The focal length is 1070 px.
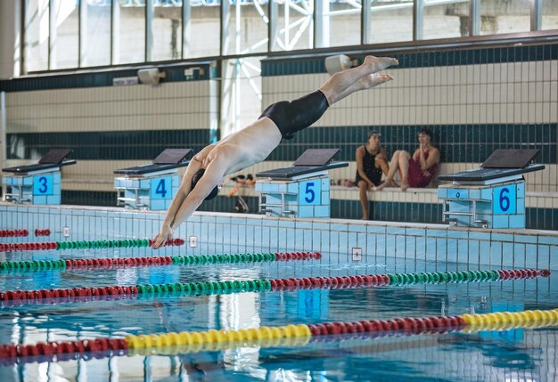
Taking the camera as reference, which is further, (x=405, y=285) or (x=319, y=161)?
(x=319, y=161)

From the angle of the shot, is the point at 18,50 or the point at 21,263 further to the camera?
the point at 18,50

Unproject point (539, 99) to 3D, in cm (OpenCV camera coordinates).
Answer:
(344, -121, 1414)

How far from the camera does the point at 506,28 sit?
1448 cm

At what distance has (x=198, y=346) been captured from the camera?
657cm

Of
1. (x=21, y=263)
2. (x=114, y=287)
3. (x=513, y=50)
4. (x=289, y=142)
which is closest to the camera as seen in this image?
(x=114, y=287)

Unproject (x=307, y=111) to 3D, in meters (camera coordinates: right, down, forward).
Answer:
(0.24, -0.67, 9.07)

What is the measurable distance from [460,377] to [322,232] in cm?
796

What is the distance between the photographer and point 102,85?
20828 millimetres

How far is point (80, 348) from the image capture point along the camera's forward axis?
20.8 ft

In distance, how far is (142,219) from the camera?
1608 centimetres

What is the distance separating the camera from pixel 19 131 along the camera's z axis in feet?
74.3

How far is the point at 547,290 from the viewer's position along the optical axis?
959 cm

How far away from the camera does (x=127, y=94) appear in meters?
20.2

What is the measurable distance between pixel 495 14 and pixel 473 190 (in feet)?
11.6

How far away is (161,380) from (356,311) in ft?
9.59

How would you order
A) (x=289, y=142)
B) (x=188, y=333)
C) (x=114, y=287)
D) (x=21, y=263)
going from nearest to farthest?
(x=188, y=333) < (x=114, y=287) < (x=21, y=263) < (x=289, y=142)

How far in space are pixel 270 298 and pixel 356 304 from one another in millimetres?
806

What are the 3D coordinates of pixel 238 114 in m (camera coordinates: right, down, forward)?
(-0.70, -1.33, 18.55)

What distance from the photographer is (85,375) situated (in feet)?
18.6

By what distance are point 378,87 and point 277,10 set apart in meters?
2.41

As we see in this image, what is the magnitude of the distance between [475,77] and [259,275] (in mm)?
5650

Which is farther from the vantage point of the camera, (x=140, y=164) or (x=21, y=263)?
(x=140, y=164)
